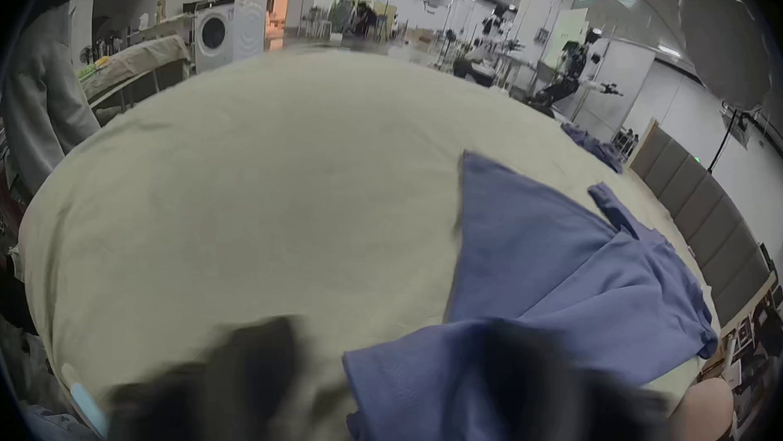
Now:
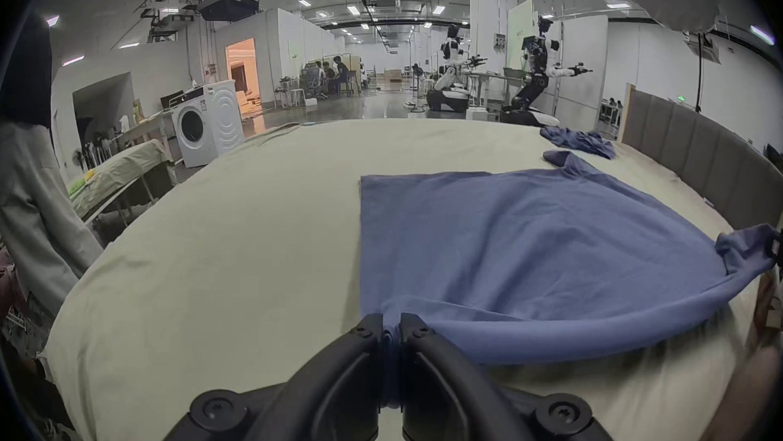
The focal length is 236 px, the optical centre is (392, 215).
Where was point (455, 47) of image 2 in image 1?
[497, 26]
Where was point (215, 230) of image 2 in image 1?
[254, 108]
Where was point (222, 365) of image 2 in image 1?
[264, 220]
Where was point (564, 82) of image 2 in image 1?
[592, 95]
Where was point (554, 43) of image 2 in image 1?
[595, 57]
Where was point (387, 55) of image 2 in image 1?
[424, 13]
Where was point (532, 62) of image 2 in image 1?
[568, 65]
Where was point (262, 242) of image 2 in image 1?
[312, 124]
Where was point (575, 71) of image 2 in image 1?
[607, 89]
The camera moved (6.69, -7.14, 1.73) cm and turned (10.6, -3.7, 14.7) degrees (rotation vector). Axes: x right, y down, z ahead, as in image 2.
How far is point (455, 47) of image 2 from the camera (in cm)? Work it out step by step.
Same point in image 1: (497, 26)
Lens distortion: too large to triangulate
Depth ≈ 317.4 cm
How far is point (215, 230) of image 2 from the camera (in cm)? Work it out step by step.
Same point in image 1: (254, 108)
Lens distortion: too large to triangulate
Depth ≈ 30.2 cm
